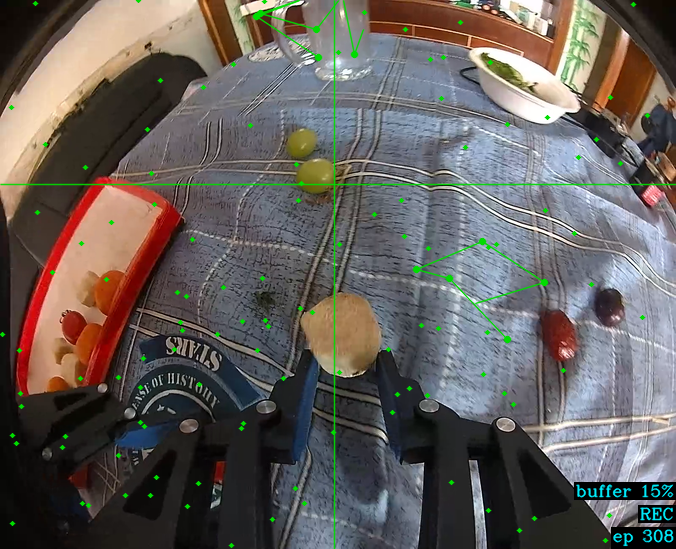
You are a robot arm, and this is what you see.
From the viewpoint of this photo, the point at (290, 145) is 18.7 centimeters away.
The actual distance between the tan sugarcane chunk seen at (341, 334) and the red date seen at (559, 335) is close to 13.0 centimeters.
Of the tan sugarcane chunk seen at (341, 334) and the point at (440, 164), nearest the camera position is the tan sugarcane chunk seen at (341, 334).
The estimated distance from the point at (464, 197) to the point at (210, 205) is 19.5 centimeters.
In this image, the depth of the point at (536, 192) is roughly 16.4 centimeters.
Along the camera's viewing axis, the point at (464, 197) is 15.8 centimeters out.
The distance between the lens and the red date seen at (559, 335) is 11.3 centimeters.
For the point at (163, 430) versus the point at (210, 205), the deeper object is the point at (210, 205).
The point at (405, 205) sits 16.4 centimeters from the camera.
